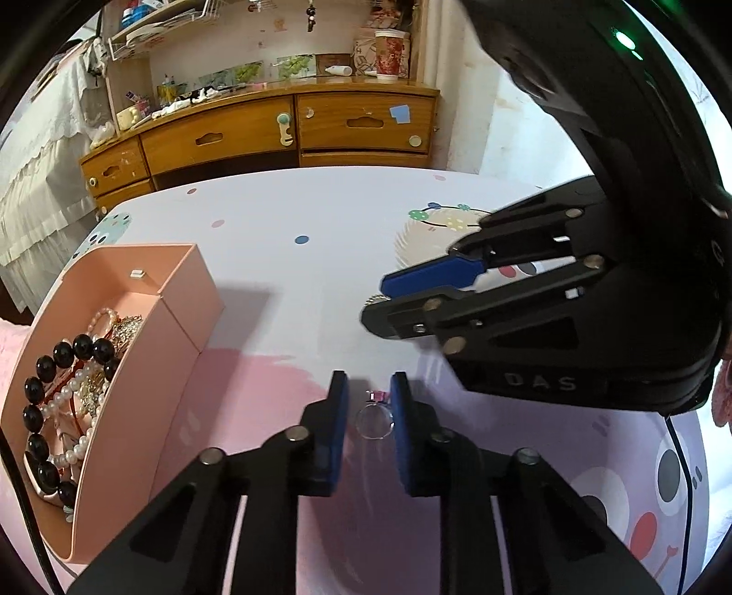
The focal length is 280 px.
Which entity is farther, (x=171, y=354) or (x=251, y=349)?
(x=251, y=349)

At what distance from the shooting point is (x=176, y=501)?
47 mm

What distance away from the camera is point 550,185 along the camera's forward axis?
33.1cm

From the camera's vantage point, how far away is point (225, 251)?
19.5 cm

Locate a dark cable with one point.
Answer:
(682, 458)

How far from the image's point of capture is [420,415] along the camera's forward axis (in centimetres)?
9.1

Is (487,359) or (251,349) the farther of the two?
(251,349)

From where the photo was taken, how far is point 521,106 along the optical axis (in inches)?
10.48

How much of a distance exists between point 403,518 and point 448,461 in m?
0.051

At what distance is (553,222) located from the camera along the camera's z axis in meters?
0.093

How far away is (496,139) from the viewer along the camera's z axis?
326 millimetres

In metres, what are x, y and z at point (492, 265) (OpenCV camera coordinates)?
(0.063, -0.022, 0.127)

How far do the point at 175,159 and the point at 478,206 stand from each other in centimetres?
80.6

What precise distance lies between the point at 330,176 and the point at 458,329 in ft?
0.813

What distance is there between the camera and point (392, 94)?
1.689 feet

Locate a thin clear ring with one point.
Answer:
(374, 419)

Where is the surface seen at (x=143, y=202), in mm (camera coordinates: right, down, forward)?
(-295, -144, 270)

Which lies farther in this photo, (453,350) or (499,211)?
(499,211)

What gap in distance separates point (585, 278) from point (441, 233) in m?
0.158

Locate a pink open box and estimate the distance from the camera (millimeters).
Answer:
[137, 366], 89 millimeters
